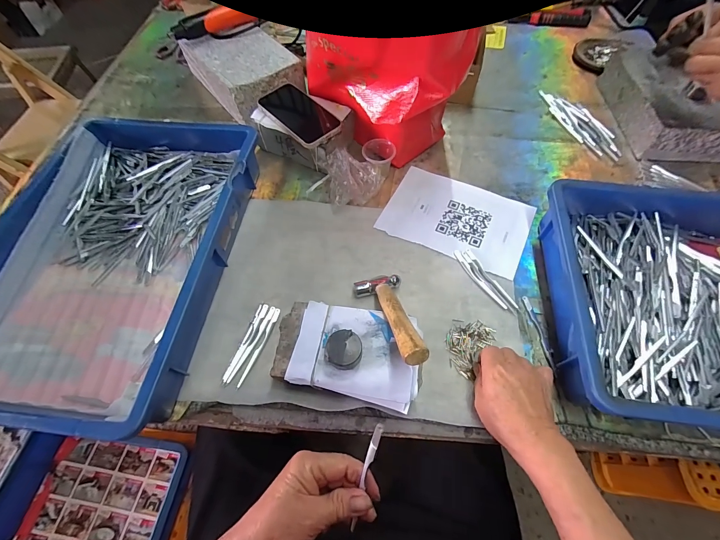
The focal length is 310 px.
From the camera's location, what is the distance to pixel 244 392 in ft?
1.180

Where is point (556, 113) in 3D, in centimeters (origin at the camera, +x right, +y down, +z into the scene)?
(36.1, -28.7, 57.5)

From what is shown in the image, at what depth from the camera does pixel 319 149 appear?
18.99 inches

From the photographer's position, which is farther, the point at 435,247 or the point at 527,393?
the point at 435,247

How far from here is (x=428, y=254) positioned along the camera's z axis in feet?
1.467

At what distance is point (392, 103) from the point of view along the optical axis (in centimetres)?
45.9

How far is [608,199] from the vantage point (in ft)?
1.438

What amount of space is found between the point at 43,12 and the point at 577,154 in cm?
221.3

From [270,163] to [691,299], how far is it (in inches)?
24.19

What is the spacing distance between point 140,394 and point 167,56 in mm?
709

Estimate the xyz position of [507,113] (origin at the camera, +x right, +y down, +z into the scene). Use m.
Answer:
(0.276, -0.294, 0.588)

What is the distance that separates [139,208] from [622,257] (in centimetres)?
66.1

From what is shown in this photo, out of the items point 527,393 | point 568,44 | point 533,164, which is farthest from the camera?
point 568,44

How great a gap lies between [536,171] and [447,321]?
31.8cm

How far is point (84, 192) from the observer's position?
456 mm

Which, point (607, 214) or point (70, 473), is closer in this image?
point (607, 214)

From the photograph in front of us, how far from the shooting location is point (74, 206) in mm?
448

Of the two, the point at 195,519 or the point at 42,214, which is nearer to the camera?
the point at 195,519

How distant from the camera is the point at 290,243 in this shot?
1.514 feet

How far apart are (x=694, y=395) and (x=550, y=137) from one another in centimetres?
42.8

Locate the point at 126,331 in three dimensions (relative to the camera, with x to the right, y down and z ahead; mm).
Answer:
(-292, 76, 392)

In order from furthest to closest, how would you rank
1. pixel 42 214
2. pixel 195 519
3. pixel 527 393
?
1. pixel 42 214
2. pixel 195 519
3. pixel 527 393

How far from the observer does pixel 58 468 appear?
0.540 metres
